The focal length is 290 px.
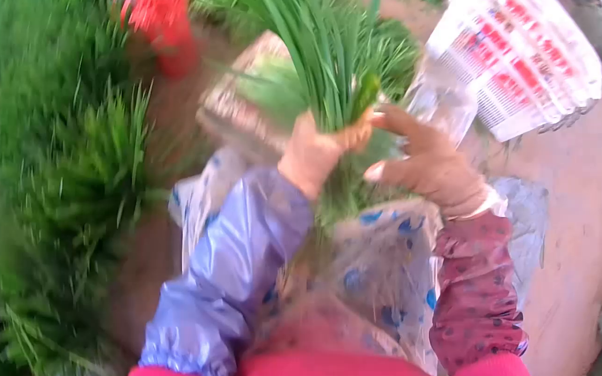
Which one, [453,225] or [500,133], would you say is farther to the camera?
[500,133]

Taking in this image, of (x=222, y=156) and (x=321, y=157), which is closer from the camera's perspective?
(x=321, y=157)

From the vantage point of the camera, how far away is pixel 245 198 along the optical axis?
307 mm

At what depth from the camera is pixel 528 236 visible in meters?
0.99

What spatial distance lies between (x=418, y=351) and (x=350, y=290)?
169 millimetres

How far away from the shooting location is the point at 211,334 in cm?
23.4

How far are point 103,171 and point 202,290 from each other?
1.274 ft

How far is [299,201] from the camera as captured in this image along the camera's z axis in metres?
0.31

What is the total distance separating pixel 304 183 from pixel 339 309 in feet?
0.68

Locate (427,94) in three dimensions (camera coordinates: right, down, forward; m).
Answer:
(0.487, -0.357, 0.980)

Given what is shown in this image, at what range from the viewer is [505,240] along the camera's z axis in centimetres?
24.5

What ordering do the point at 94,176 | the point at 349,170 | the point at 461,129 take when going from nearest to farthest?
the point at 349,170, the point at 94,176, the point at 461,129

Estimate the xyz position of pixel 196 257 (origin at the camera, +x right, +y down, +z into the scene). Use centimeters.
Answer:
(-12.2, 8.2, 31.0)

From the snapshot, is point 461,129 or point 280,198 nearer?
point 280,198

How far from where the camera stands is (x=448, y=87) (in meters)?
1.01

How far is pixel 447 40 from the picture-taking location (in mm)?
946

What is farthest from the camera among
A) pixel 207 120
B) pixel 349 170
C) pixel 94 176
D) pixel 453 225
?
pixel 207 120

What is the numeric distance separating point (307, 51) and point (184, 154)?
76.5 centimetres

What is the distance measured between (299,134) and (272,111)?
16.51 inches

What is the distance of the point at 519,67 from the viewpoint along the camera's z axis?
0.74 meters

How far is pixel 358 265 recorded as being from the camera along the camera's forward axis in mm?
505

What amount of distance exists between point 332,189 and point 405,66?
2.748ft

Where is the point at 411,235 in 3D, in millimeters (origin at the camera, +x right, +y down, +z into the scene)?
(200, 88, 492)
